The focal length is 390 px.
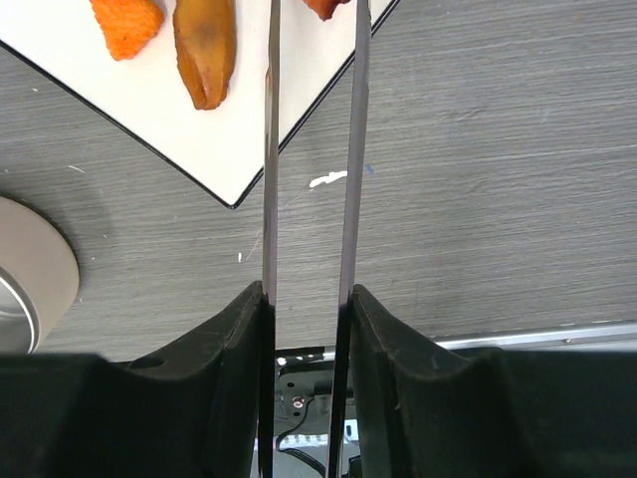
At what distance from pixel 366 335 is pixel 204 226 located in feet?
0.68

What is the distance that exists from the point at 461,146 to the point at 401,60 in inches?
2.67

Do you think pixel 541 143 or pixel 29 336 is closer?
pixel 541 143

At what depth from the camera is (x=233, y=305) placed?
0.12 meters

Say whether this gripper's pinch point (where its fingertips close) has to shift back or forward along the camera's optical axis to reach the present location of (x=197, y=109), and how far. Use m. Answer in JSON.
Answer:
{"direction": "forward", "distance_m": 0.071}

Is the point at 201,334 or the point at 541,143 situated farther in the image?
the point at 541,143

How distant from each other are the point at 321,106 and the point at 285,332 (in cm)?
18.5

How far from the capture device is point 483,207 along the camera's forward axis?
0.28 meters

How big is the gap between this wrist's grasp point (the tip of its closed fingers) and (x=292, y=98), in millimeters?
125

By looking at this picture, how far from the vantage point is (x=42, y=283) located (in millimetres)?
248

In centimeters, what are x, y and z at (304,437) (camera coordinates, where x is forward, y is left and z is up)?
(38.6, 0.9, -19.3)

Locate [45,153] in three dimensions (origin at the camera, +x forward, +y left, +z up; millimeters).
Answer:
(253, 175, 59)

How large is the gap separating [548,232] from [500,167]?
0.07 m

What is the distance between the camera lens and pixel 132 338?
1.089 feet

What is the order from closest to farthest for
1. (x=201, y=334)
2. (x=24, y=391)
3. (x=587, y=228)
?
(x=24, y=391), (x=201, y=334), (x=587, y=228)

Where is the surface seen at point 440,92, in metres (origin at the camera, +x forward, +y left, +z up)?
(0.237, -0.078, 0.092)

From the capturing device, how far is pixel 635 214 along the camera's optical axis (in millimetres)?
278

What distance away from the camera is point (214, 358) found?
2.95 inches

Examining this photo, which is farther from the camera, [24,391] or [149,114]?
[149,114]

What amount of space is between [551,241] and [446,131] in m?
0.12

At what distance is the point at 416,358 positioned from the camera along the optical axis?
7.6 centimetres

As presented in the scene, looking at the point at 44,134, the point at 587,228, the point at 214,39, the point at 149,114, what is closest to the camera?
the point at 214,39

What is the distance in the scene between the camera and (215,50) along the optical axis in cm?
20.3

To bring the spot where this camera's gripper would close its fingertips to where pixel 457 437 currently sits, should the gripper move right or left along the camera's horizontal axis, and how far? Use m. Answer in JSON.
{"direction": "right", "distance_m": 0.020}

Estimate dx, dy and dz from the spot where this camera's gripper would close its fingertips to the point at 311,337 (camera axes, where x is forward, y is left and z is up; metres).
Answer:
(0.183, 0.000, -0.062)

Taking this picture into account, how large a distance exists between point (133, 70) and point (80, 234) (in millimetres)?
132

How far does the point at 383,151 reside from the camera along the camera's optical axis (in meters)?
0.26
